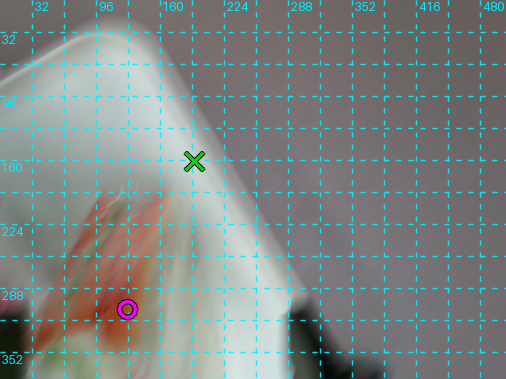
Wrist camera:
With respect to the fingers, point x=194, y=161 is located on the right.
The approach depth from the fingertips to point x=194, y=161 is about 10.7 cm.
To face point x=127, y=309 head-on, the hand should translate 1.0 cm to the left and 0.7 cm up.
